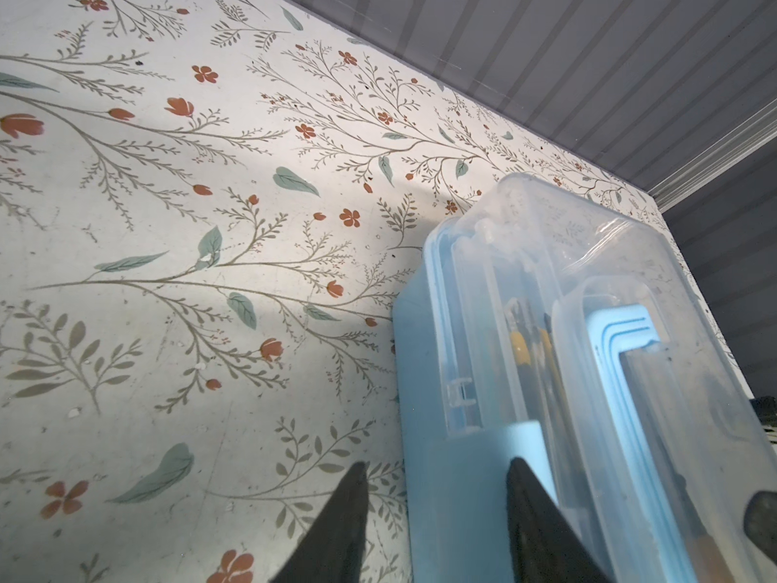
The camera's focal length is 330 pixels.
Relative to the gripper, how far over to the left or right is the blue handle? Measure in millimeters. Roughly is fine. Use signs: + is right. 80
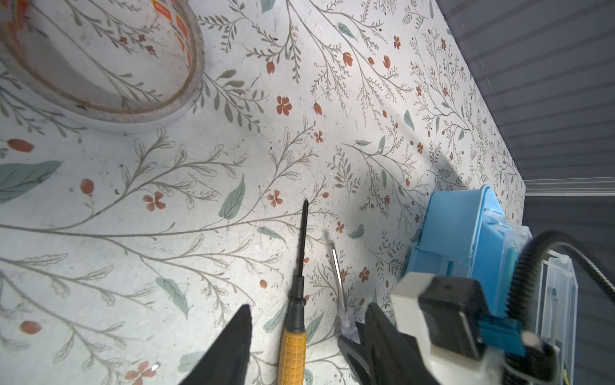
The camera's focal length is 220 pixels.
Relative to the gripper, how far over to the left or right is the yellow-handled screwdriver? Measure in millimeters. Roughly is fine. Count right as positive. -12
